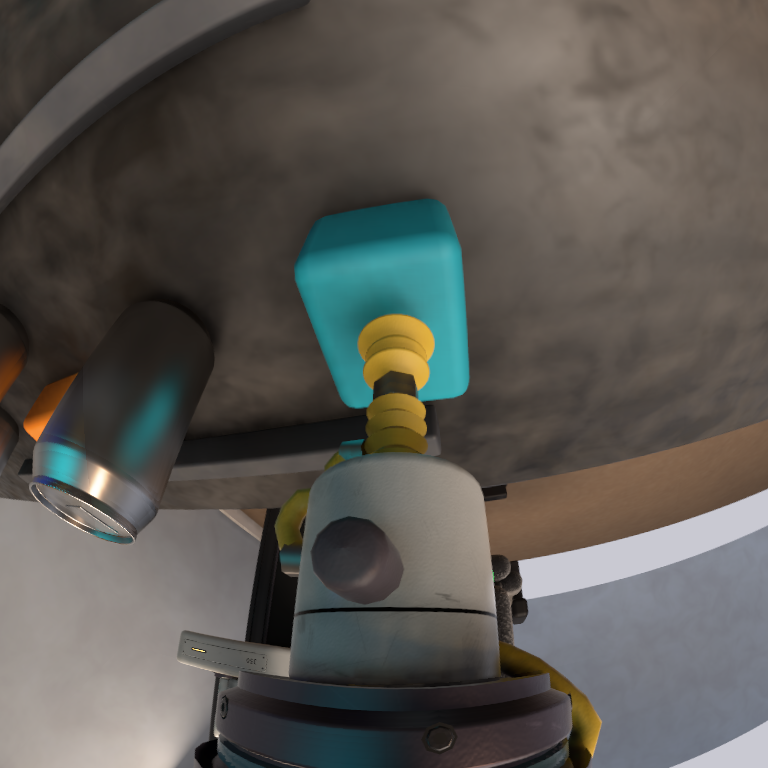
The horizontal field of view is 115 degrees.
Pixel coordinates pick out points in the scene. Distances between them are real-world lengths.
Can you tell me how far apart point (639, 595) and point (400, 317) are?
545.3cm

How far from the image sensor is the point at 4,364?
0.572 ft

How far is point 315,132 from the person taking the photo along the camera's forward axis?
0.13 m

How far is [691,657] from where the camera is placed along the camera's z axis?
2.73 meters

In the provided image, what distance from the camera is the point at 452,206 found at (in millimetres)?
153

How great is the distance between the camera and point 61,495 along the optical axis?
0.11 metres

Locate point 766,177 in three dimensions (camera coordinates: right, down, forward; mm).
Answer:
(209, -113, 111)

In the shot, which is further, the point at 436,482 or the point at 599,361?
the point at 599,361

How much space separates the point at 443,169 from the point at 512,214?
38 millimetres

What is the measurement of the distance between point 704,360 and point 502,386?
6.32 inches

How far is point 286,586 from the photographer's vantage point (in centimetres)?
98.4

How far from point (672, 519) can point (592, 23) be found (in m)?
3.49

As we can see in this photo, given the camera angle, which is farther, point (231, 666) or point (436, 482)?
point (231, 666)

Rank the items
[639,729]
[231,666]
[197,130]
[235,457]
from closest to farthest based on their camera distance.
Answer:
1. [197,130]
2. [235,457]
3. [231,666]
4. [639,729]

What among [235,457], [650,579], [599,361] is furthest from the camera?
[650,579]

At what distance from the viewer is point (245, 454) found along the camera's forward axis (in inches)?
10.07

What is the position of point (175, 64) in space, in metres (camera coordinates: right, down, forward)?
(-0.082, -0.126, 0.098)

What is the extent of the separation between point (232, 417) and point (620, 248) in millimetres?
267

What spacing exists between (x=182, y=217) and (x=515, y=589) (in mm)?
1464

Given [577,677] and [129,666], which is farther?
[577,677]

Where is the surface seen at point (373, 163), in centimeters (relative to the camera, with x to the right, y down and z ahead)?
(-0.4, -9.1, 14.0)

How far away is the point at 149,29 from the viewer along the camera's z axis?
72 millimetres

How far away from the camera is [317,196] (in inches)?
5.93
